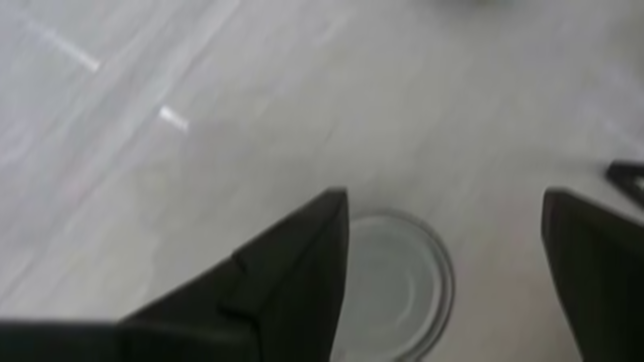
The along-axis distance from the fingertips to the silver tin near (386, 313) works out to 0.122 metres.
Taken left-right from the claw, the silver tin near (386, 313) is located 0.016 metres left.
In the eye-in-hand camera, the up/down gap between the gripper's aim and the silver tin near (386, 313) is 0.123 metres down.
